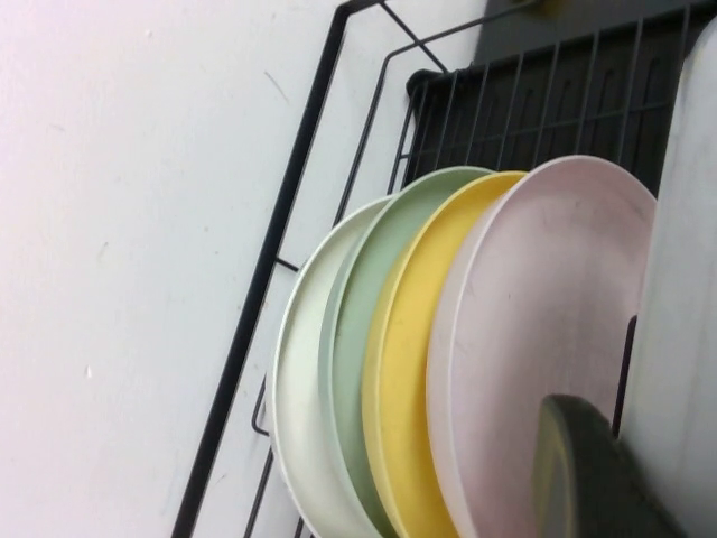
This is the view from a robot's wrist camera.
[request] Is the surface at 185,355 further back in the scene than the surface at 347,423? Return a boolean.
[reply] True
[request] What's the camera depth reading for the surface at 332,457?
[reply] 29.5 centimeters
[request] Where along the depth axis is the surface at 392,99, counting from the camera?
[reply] 56.7 centimeters
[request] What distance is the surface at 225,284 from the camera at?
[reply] 46.8 centimeters
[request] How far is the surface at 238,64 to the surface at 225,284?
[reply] 15.2 centimeters
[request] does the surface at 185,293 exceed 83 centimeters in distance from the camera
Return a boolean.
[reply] False
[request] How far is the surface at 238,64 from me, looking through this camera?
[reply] 46.9 centimeters
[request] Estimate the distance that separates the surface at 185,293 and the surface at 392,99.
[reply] 24.6 centimeters
